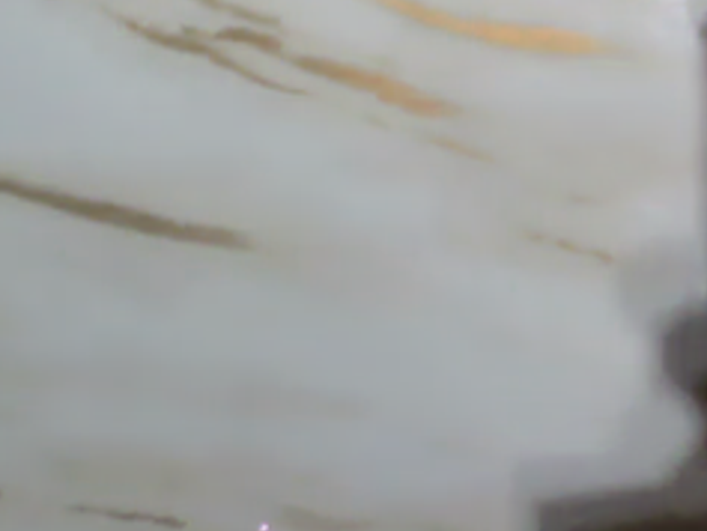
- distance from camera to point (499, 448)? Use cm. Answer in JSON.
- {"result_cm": 41.1}
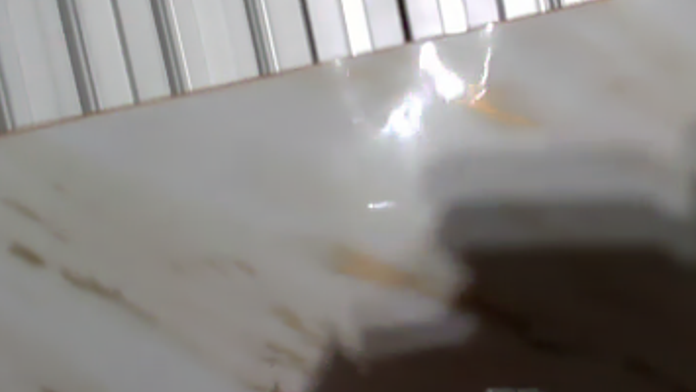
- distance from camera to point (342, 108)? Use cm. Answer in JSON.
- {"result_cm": 42.8}
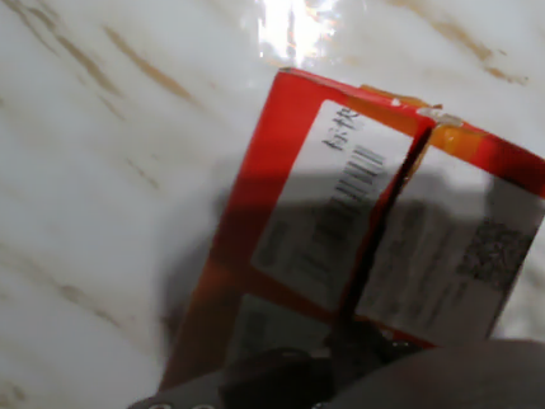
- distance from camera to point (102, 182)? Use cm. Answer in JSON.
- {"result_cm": 37.8}
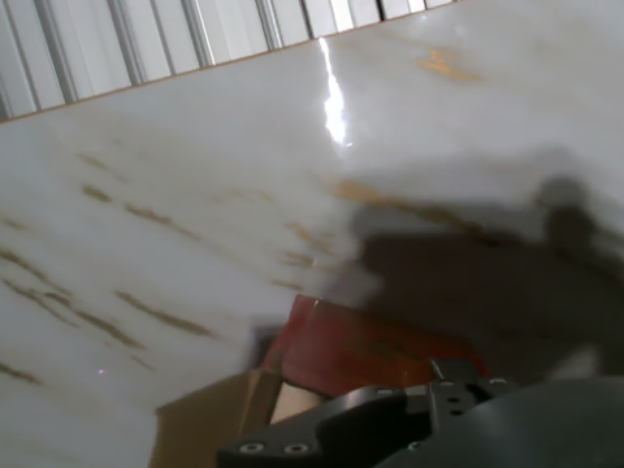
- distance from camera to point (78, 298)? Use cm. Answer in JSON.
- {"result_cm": 40.3}
